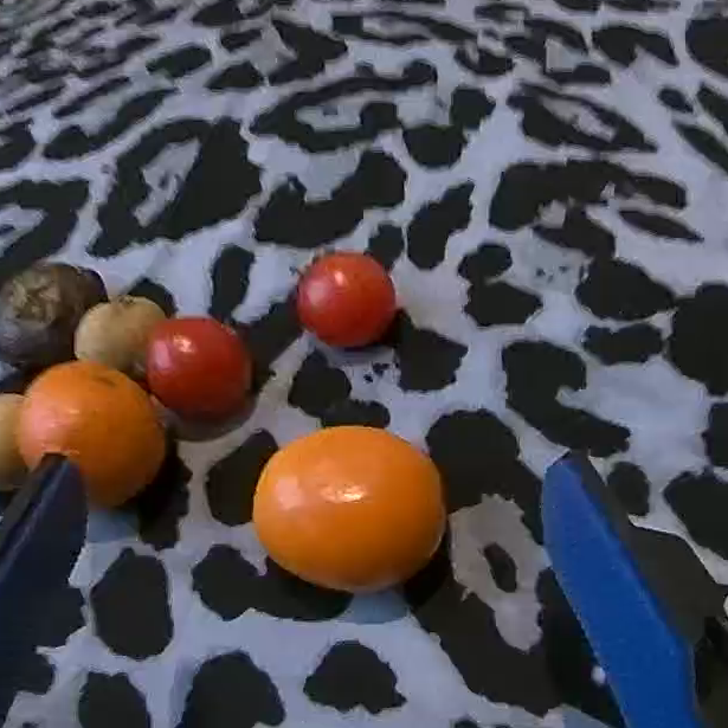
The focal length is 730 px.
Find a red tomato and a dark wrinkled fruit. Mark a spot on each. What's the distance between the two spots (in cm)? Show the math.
Red tomato: pixel (346, 297), depth ≈ 19.8 cm
Dark wrinkled fruit: pixel (36, 314), depth ≈ 21.5 cm
Offset in the image plane ≈ 9.5 cm
Depth offset = 21.5 − 19.8 = 1.7 cm
Distance = √(offset in the image plane² + depth offset²) = √(9.5² + 1.7²) = 9.7 cm
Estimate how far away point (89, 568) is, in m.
0.172
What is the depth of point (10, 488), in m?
0.187
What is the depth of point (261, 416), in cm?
19.8
